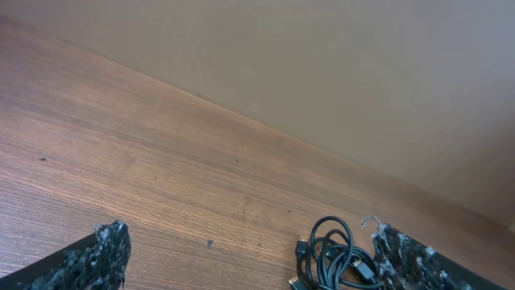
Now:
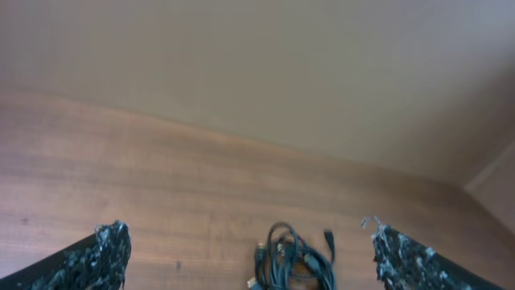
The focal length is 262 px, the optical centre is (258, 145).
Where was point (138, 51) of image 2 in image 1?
[188, 15]
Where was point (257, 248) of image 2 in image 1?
[298, 242]
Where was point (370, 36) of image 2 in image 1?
[436, 35]
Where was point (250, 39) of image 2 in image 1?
[307, 19]
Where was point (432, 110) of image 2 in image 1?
[487, 130]
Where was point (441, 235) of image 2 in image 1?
[493, 270]
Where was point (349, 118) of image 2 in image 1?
[395, 124]
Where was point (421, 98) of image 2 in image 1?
[477, 114]
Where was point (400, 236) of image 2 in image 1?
on the gripper
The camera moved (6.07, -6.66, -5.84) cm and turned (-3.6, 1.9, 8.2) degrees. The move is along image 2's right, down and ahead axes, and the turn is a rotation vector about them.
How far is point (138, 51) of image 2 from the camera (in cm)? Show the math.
In image 1: (188, 15)
Lens distortion: small
With the camera's turn undone = (188, 15) rotated by (3.6, -1.9, -8.2) degrees = (156, 5)
Shift in y = 5 - 51 = -46 px
Pixels from centre = 5 - 145 = -140 px
Depth = (focal length × move down - pixels from centre × move ahead) / shift = (262 × (-6.66) - (-140) × (-5.84)) / (-46) = (-1744.92 - 817.6) / (-46) = -2562.52 / (-46) = 55.7 cm
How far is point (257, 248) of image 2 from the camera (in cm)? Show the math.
In image 1: (298, 242)
Lens distortion: small
With the camera's turn undone = (298, 242) rotated by (3.6, -1.9, -8.2) degrees = (300, 217)
Shift in x = 300 - 257 = 43 px
Pixels from centre = 300 - 258 = 42 px
Depth = (focal length × move right - pixels from centre × move ahead) / shift = (262 × 6.07 - 42 × (-5.84)) / 43 = (1590.34 - (-245.28)) / 43 = 1835.62 / 43 = 42.7 cm
